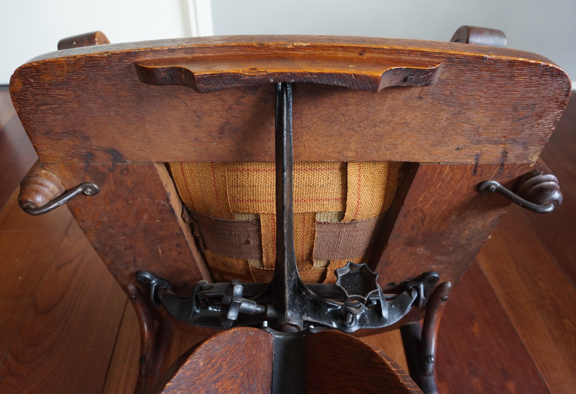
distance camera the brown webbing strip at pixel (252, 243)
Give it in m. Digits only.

0.620

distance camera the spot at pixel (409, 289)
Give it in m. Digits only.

0.661

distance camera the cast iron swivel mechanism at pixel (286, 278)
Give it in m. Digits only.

0.546

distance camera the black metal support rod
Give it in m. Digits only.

0.517

